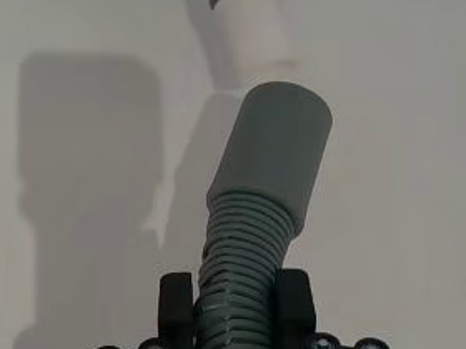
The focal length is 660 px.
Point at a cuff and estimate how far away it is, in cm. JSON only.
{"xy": [270, 153], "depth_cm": 18.0}
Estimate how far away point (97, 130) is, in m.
0.26
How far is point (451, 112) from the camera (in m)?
0.36
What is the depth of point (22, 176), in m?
0.24
